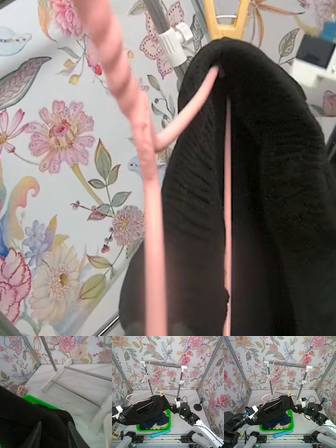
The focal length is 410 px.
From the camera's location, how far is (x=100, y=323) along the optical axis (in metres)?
0.811

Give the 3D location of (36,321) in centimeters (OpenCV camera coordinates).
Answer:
(-25.1, 26.9, 81.8)

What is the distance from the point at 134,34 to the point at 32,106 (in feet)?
0.967

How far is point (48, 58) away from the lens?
78.8 cm

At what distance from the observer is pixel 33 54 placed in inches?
30.14

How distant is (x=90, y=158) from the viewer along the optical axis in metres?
0.876

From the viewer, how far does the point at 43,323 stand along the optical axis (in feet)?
2.716

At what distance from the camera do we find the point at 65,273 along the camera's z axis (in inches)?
33.59

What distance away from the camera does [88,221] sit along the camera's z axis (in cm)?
88.5

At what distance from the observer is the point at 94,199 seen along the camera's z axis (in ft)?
2.919

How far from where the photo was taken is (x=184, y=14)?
1013mm

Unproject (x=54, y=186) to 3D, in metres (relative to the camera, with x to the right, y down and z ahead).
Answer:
(-0.227, 0.029, 0.823)

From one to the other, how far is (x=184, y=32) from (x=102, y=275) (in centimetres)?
54.7

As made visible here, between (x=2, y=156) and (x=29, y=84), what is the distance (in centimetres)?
13.6

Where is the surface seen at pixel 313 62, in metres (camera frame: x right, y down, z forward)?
(0.137, -0.095, 0.382)
